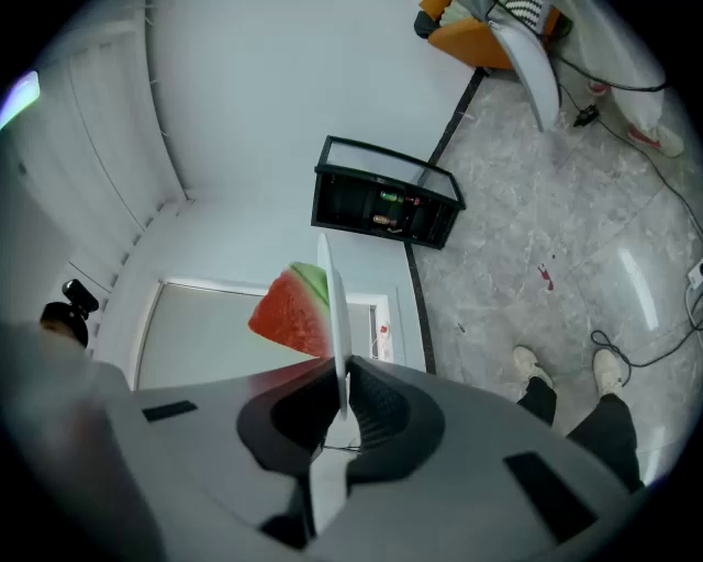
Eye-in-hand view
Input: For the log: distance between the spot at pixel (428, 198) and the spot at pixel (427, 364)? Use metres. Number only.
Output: 1.28
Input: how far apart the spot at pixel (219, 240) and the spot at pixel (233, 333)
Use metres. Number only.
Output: 0.90
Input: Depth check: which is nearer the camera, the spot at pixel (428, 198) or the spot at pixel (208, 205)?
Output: spot at pixel (428, 198)
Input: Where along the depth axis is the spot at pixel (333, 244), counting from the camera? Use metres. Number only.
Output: 1.53
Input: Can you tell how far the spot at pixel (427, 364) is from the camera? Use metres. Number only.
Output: 1.20
